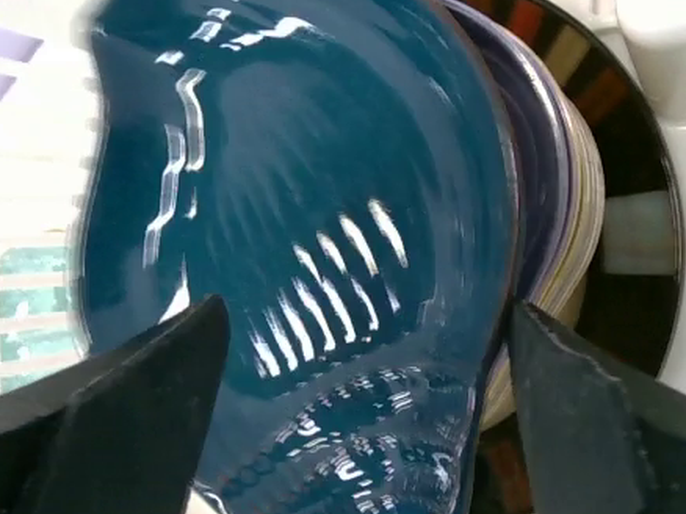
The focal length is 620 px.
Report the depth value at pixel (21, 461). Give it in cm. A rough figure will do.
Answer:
approx. 7 cm
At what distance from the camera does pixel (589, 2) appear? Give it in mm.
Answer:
approx. 235 mm
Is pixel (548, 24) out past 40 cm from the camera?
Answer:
no
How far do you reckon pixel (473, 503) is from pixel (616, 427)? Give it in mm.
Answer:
approx. 164 mm
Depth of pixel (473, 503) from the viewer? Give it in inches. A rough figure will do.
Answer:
approx. 9 in
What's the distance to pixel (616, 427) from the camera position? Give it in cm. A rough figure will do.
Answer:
approx. 8 cm
